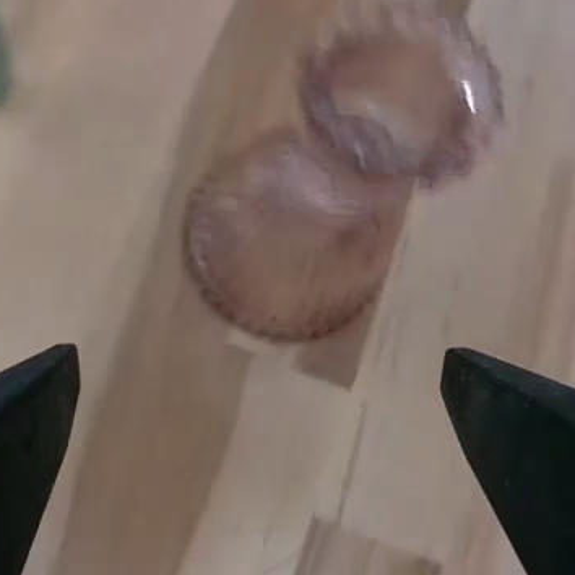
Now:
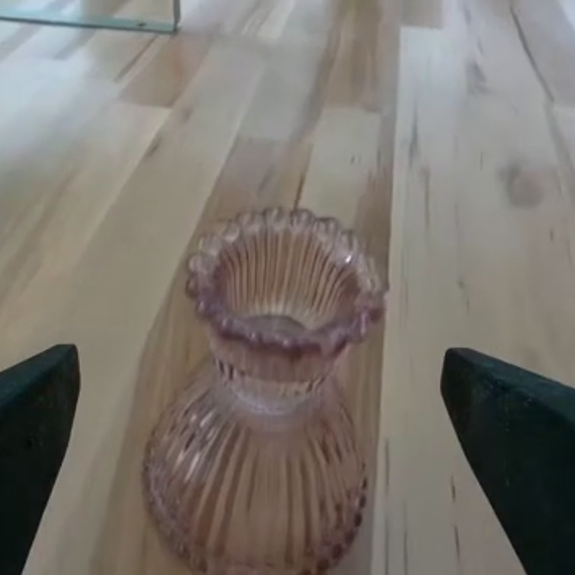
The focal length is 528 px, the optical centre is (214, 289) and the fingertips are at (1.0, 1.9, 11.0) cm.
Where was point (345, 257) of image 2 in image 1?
[466, 90]
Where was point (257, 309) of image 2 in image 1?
[354, 102]
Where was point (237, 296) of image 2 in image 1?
[342, 84]
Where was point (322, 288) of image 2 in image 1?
[427, 106]
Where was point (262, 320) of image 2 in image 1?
[354, 120]
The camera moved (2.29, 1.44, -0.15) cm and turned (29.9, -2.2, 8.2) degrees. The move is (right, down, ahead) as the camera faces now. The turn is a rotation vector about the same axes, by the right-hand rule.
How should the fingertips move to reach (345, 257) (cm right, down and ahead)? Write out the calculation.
In image 1: (466, 90)
Lens distortion: small
With the camera's turn undone = (466, 90) rotated by (-29.9, 2.2, -8.2) degrees = (463, 340)
Disparity in x = 463 - 345 = 118 px
Pixels from centre = 463 - 214 = 249 px
Depth = (focal length · move right - pixels from centre · move ahead) / disparity = (528 · 2.29 - 249 · (-0.15)) / 118 = (1209.12 - (-37.35)) / 118 = 1246.47 / 118 = 10.6 cm
Right of the camera = (x - centre x) · depth / focal length = (345 - 214) · 10.6 / 528 = 2.6 cm
Down from the camera = (y - centre y) · depth / focal length = (257 - 289) · 10.6 / 528 = -0.6 cm
From the fingertips = (right, down, depth) - fingertips = (2.6, -0.6, 10.6) - (1.0, 1.9, 11.0) = (1.6, -2.5, -0.4) cm
Between the fingers? no
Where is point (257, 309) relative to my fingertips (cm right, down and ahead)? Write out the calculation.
In image 1: (354, 102)
Lens distortion: small
With the camera's turn undone = (354, 102) rotated by (-29.9, 2.2, -8.2) degrees = (361, 366)
Disparity in x = 361 - 257 = 104 px
Pixels from centre = 361 - 214 = 147 px
Depth = (focal length · move right - pixels from centre · move ahead) / disparity = (528 · 2.29 - 147 · (-0.15)) / 104 = (1209.12 - (-22.05)) / 104 = 1231.17 / 104 = 11.8 cm
Right of the camera = (x - centre x) · depth / focal length = (257 - 214) · 11.8 / 528 = 1.0 cm
Down from the camera = (y - centre y) · depth / focal length = (309 - 289) · 11.8 / 528 = 0.4 cm
From the fingertips = (right, down, depth) - fingertips = (1.0, 0.4, 11.8) - (1.0, 1.9, 11.0) = (0.0, -1.5, 0.8) cm
Between the fingers? maybe
